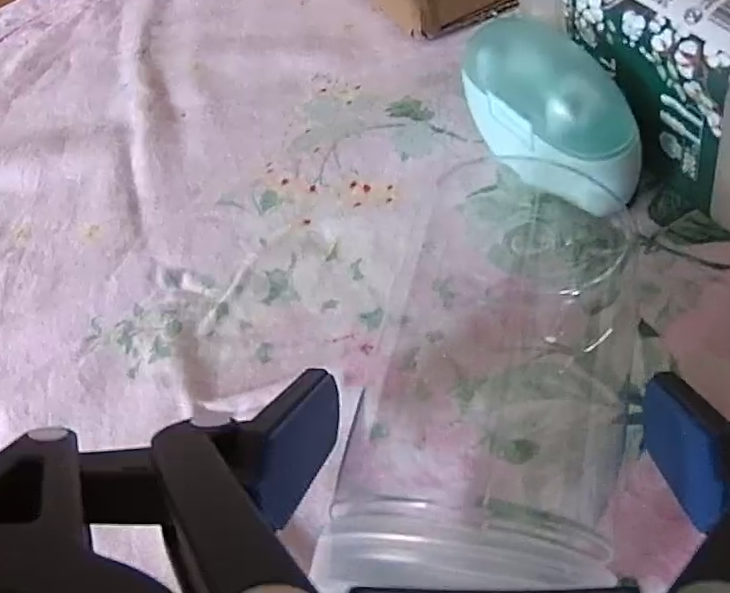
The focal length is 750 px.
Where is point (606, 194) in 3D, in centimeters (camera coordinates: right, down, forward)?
(5.7, -2.4, 17.0)

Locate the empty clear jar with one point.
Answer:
(493, 388)

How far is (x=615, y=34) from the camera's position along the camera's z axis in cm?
16.1

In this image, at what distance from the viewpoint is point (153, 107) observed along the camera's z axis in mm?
267

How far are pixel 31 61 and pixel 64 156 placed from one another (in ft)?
0.28

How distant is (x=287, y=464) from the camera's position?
0.12 m

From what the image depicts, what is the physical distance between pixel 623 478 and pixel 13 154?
0.825ft

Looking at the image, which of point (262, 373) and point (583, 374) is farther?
point (262, 373)

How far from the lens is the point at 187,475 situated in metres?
0.09

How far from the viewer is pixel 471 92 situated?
185 mm

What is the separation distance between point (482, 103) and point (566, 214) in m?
0.04

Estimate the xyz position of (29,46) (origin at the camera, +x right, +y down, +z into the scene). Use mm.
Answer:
(-166, -113, 320)

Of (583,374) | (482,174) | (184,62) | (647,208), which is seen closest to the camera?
(583,374)

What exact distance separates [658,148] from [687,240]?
2.6 cm

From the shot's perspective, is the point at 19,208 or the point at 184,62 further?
the point at 184,62

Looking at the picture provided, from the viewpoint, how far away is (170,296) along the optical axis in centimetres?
21.3

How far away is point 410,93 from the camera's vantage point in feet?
0.77

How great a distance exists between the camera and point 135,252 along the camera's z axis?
0.23 metres
